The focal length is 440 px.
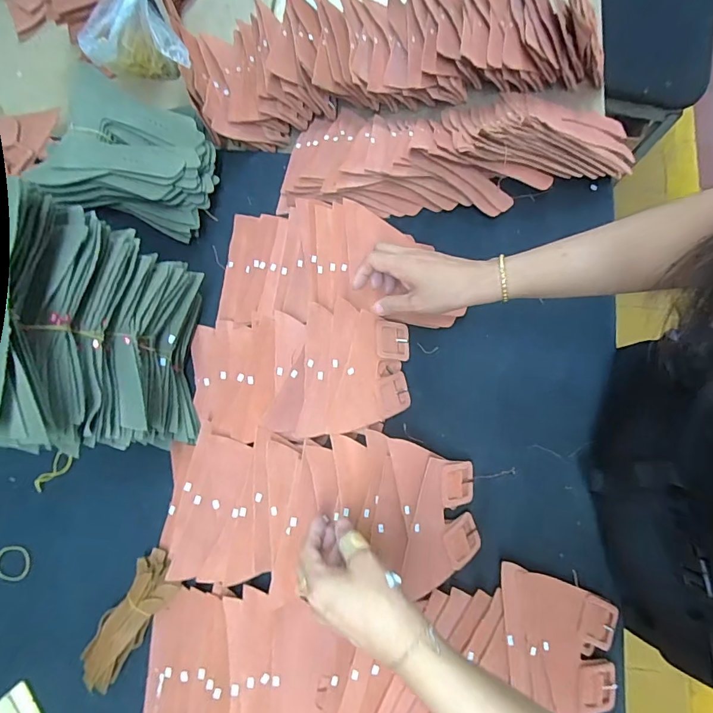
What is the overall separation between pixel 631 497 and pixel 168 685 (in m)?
0.511

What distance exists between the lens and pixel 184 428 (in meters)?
0.505

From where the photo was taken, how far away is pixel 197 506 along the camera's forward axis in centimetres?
48.2

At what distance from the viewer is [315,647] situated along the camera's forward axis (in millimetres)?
458

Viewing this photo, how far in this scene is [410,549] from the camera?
0.468 metres

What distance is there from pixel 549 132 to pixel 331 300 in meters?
0.341

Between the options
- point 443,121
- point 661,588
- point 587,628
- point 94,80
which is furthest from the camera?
point 443,121

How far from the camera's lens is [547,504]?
1.699ft

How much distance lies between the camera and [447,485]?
48.7 centimetres

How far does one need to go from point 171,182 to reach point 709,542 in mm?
623

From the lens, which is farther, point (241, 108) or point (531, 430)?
point (241, 108)

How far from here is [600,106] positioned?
2.155 ft

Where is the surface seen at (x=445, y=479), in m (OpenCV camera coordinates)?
(0.099, 0.136, 0.486)

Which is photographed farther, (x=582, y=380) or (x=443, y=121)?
(x=443, y=121)

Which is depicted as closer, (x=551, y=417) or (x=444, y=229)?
(x=551, y=417)

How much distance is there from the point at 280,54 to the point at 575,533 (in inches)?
27.77

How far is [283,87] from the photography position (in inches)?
23.11

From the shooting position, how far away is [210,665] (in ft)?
1.522

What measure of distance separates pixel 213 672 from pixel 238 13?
0.928m

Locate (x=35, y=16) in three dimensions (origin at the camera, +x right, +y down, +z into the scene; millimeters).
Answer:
(-495, -525, 676)

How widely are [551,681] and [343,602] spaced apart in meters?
0.285

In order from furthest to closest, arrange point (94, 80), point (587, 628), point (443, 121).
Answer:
point (443, 121), point (94, 80), point (587, 628)

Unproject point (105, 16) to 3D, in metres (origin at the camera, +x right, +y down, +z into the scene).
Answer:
(-0.295, -0.399, 0.514)
